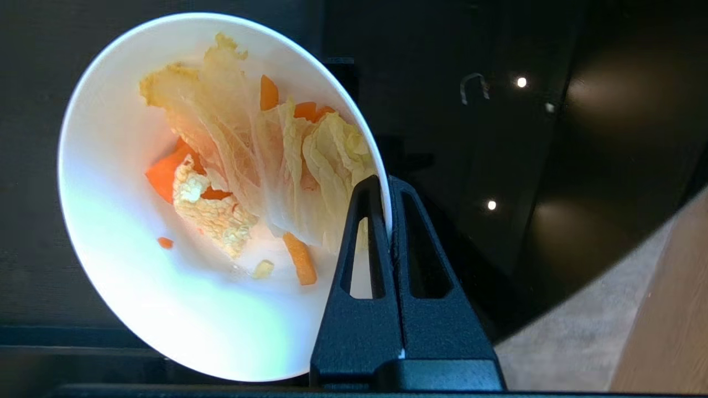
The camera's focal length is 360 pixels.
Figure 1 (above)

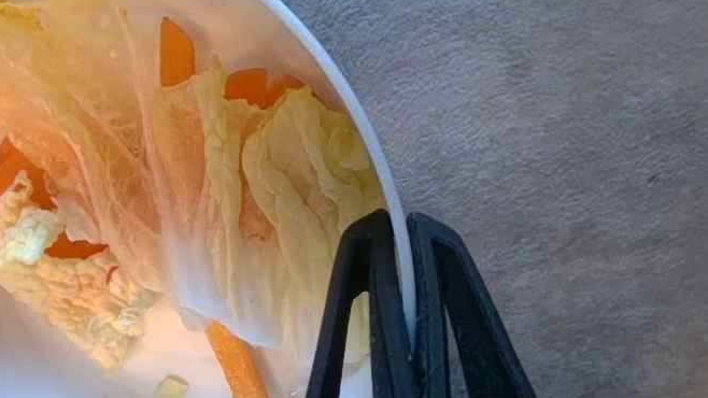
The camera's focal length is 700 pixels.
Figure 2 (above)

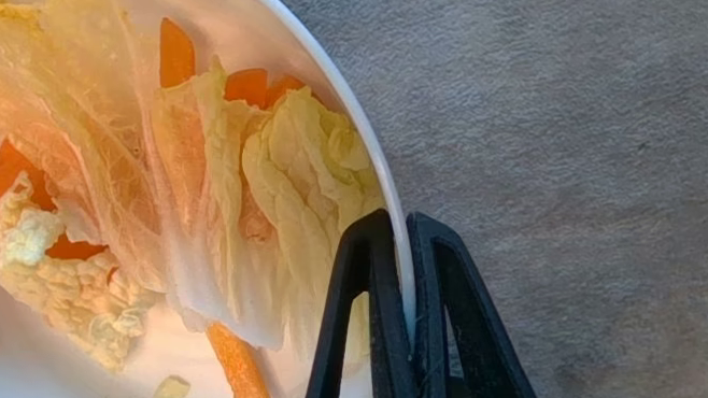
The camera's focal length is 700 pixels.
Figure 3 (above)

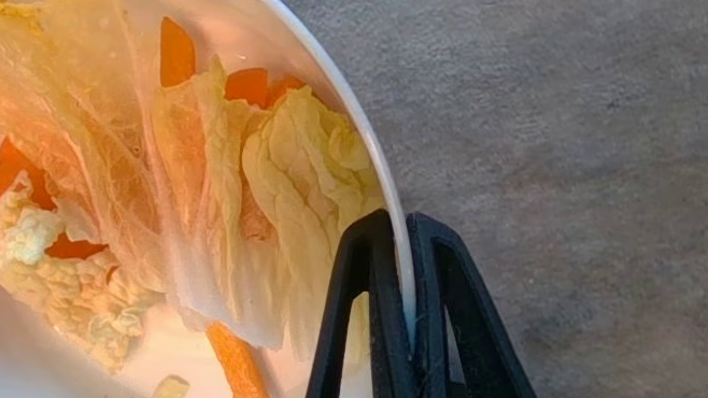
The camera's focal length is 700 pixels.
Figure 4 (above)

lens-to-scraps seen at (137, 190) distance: 13.9 cm
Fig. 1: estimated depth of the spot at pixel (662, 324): 76.6 cm
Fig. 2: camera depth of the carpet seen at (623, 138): 69.2 cm
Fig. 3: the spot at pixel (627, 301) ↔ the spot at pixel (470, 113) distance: 25.7 cm
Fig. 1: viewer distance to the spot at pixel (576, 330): 75.7 cm
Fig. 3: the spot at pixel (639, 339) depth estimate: 72.5 cm
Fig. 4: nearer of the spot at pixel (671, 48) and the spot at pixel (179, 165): The spot at pixel (179, 165)
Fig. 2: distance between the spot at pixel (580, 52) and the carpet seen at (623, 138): 9.5 cm
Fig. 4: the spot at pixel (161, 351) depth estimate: 15.9 cm
